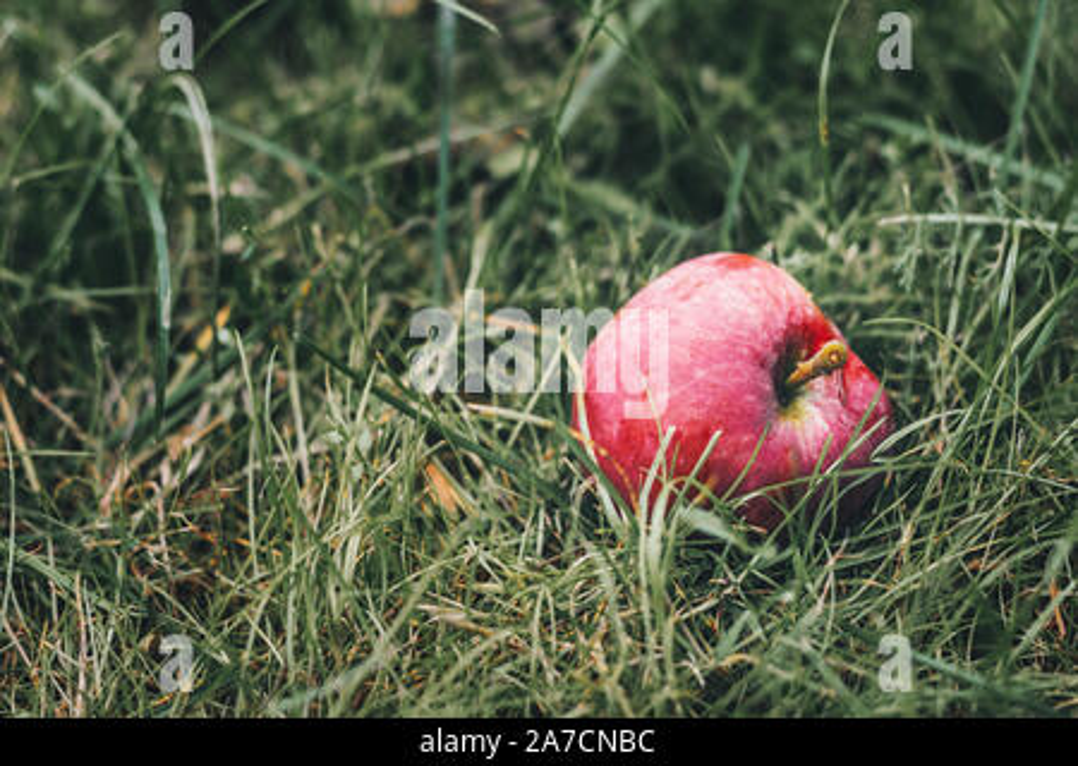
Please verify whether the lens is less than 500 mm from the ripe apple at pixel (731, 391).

yes

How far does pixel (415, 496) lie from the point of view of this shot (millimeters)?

Somewhere near 334 mm.

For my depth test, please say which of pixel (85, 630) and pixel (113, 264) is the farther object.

Pixel (113, 264) is the more distant one.

